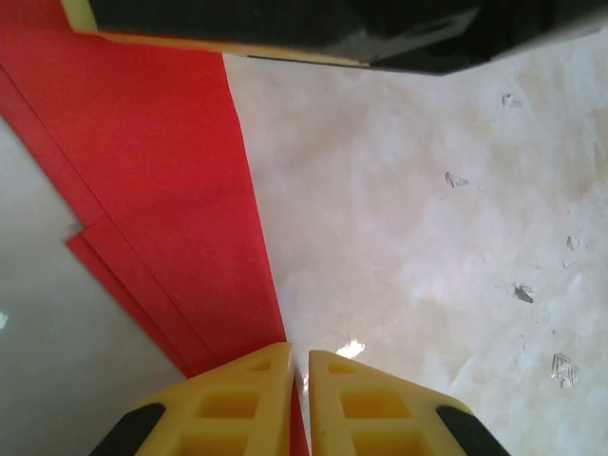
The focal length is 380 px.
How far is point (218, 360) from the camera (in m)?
0.087
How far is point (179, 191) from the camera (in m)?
0.087
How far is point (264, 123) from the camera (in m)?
0.099
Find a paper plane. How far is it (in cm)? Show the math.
Pixel: (161, 190)
Edges: (62, 197), (244, 148)
Span in the image = sqrt((244 - 62)^2 + (197 - 148)^2) = 188 px
Real span ≈ 4.2 cm
Depth = focal length * real span / span in the image = 380 * 4.2 / 188 = 8.5 cm
